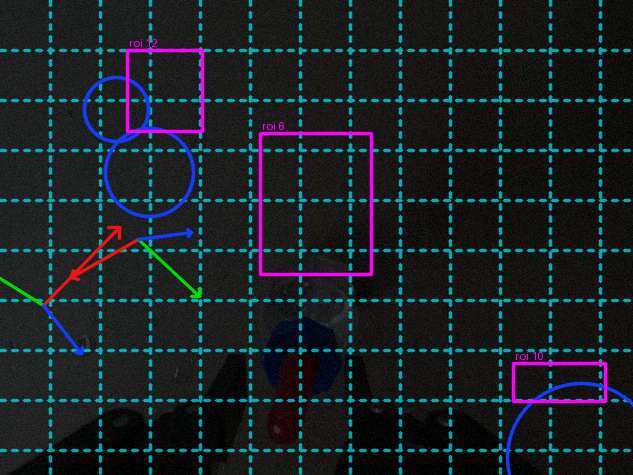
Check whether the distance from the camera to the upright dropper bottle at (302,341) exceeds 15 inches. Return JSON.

{"estimate": false}

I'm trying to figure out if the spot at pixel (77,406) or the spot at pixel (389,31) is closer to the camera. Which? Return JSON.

{"estimate": "spot at pixel (389,31)"}

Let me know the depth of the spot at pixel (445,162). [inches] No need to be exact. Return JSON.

{"estimate_in": 10}

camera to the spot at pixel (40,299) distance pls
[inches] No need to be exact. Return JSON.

{"estimate_in": 11}

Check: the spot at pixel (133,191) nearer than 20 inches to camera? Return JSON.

{"estimate": true}

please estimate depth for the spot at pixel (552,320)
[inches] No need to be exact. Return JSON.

{"estimate_in": 11}

